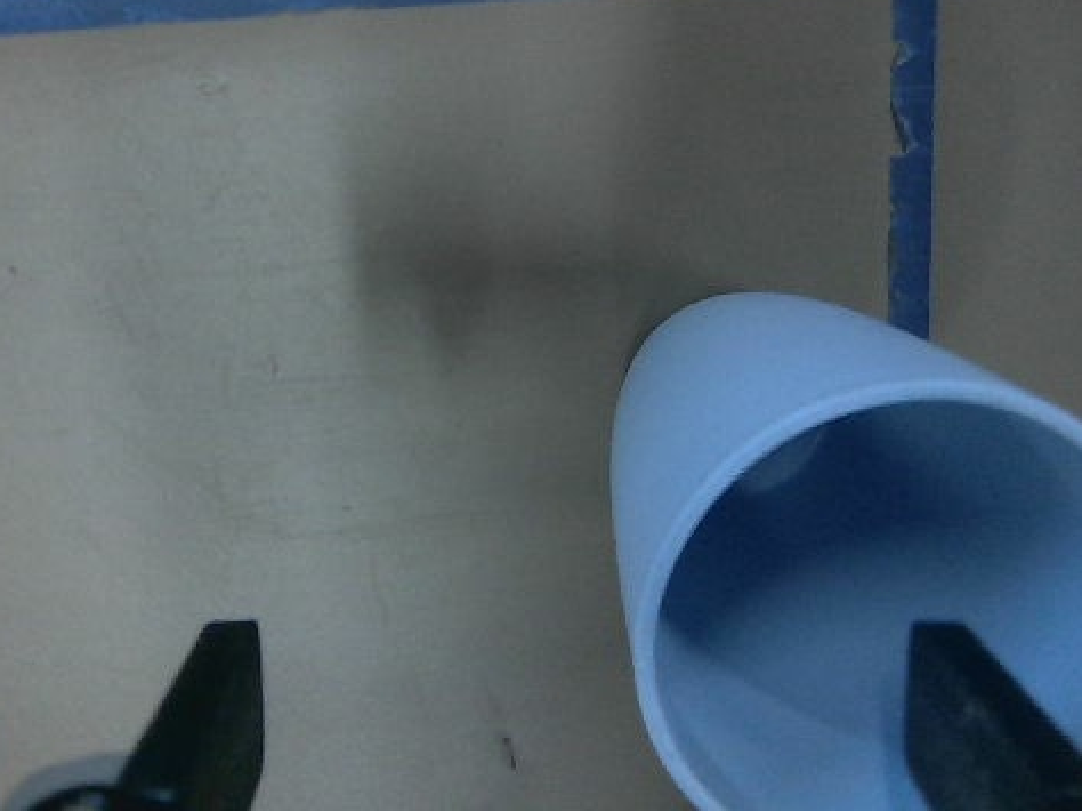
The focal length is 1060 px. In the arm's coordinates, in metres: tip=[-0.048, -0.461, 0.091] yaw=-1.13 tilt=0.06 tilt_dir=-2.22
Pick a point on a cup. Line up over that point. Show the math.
Cup: at (832, 485)
Going straight down, the gripper lands at: (537, 437)
Gap right in the picture ≈ 0.068 m
Gap up in the picture ≈ -0.010 m
Picture right, in the arm's axes = (cos(yaw), sin(yaw)) = (cos(-1.13), sin(-1.13)) = (0.427, -0.904)
Picture up, in the arm's axes = (-sin(yaw), cos(yaw)) = (0.904, 0.427)
Move = gap right · picture right + gap up · picture up = 0.068 · (0.427, -0.904) + (-0.010) · (0.904, 0.427) = (0.020, -0.066) m
Target = tip + move = (-0.048, -0.461) + (0.020, -0.066) = (-0.028, -0.527) m
Distance to move = √(0.020² + (-0.066)²) = 0.069 m
Lined up already (within 0.02 m)? 0.069 ≥ 0.02, so no
